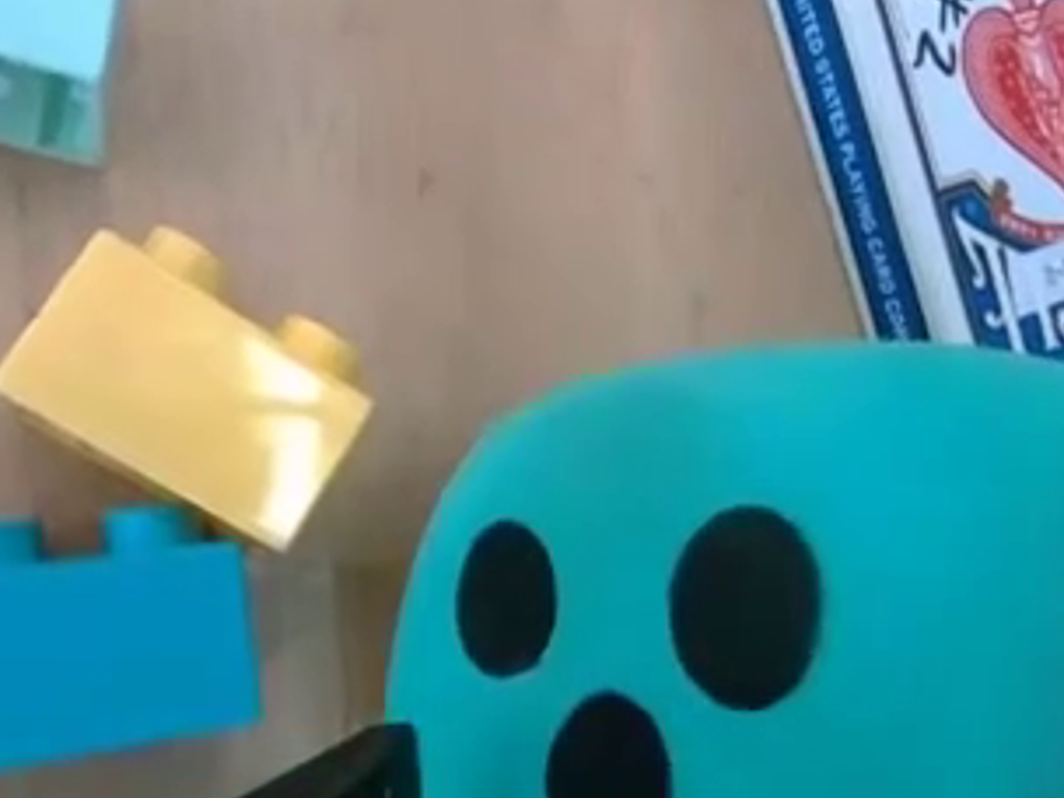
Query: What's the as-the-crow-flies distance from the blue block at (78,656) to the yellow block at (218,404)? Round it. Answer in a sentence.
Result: The distance of the blue block at (78,656) from the yellow block at (218,404) is about 1in.
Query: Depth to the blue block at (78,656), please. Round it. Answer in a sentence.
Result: The camera is separated from the blue block at (78,656) by 4in.
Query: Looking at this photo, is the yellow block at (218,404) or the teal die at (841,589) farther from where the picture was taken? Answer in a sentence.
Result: Between the yellow block at (218,404) and the teal die at (841,589), the greater distance from the camera belongs to the yellow block.
